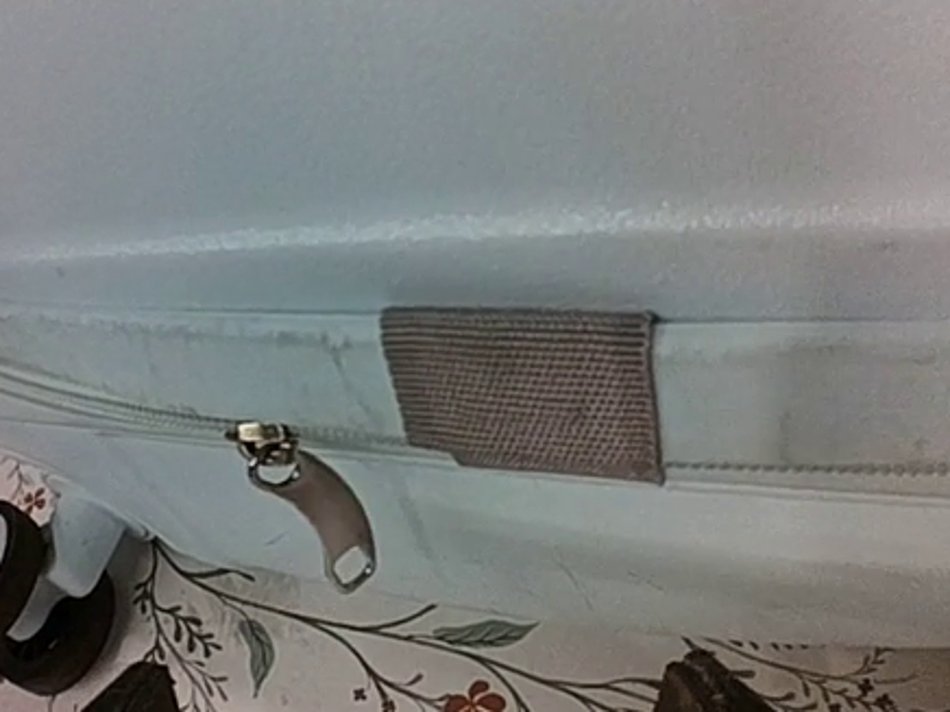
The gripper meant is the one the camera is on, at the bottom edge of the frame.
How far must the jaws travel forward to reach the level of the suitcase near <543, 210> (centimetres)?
~0.5 cm
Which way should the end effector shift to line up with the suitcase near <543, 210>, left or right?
right
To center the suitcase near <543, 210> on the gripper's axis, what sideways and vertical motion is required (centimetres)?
1.1 cm to the right; 6.7 cm up
